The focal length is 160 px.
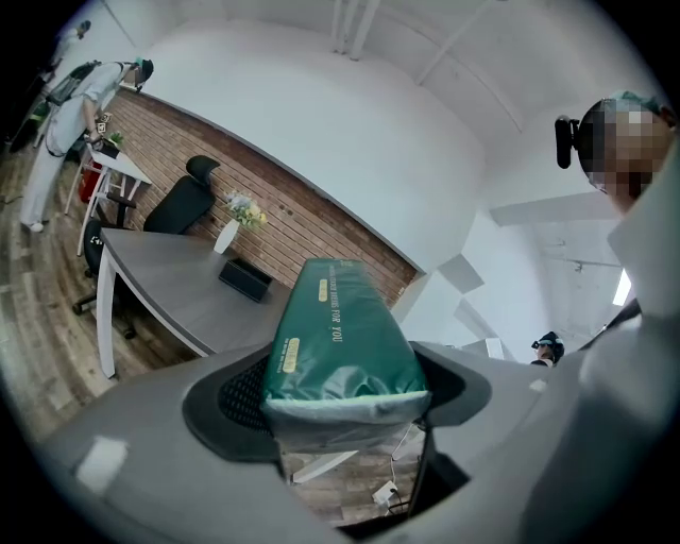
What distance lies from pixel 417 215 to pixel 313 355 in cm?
117.1

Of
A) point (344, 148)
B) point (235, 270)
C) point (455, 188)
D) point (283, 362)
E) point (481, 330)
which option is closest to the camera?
point (283, 362)

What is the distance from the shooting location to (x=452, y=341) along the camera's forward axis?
1.257 metres

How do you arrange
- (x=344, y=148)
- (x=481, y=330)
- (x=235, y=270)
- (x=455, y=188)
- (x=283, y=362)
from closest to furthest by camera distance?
(x=283, y=362), (x=235, y=270), (x=344, y=148), (x=455, y=188), (x=481, y=330)

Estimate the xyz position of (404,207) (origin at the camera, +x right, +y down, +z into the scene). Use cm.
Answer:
(42.5, -41.9, 100.6)

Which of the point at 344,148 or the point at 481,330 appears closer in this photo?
the point at 344,148

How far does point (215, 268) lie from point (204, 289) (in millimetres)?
212

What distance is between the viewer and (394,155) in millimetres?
962

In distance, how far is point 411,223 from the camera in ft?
3.356

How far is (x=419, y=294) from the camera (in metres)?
1.054

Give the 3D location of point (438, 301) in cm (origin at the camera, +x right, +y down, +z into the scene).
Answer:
(71.4, 23.6, 106.7)

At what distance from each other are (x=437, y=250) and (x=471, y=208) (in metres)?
0.444

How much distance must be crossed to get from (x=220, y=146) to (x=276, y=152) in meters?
0.543

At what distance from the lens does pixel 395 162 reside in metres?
0.968

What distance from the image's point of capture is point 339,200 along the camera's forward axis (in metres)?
0.938

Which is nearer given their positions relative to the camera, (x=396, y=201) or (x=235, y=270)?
(x=235, y=270)

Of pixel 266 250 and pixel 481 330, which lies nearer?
pixel 266 250

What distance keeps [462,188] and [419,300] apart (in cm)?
100.3

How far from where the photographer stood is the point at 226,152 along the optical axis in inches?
34.42

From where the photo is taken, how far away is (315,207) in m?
1.045

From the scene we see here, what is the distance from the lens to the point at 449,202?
3.447ft

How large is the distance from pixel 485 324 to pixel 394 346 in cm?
198.0

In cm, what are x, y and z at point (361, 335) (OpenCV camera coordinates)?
(1.1, 3.6, 8.3)
